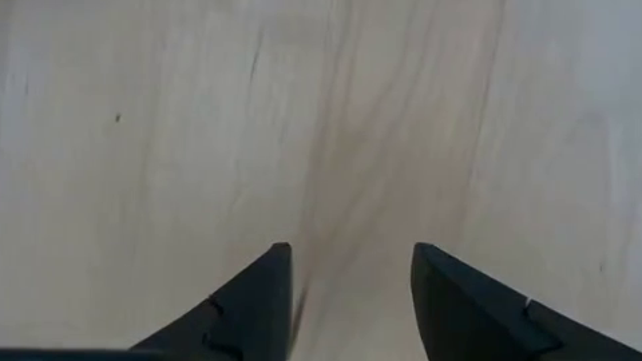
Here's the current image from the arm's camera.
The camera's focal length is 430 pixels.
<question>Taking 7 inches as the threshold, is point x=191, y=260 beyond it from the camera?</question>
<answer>No</answer>
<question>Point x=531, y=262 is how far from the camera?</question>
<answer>5.1 inches</answer>
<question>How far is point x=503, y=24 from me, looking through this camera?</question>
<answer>5.1 inches</answer>
